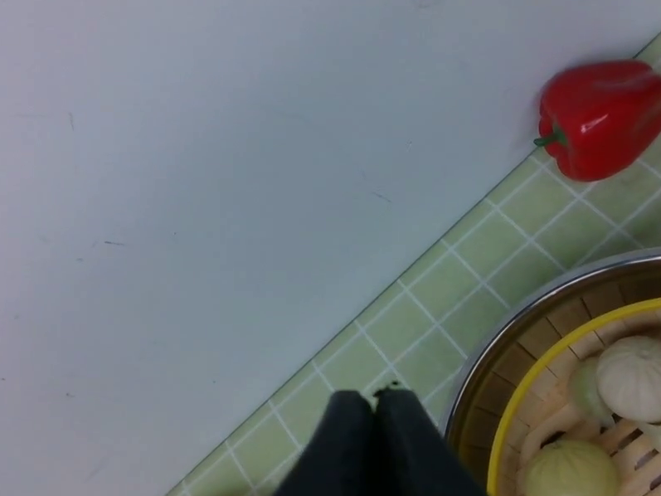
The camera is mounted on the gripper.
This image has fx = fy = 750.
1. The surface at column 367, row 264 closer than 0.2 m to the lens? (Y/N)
N
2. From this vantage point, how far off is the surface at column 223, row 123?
about 0.360 m
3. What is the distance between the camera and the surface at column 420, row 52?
about 0.404 m
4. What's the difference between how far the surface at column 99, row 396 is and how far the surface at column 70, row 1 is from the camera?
about 0.168 m
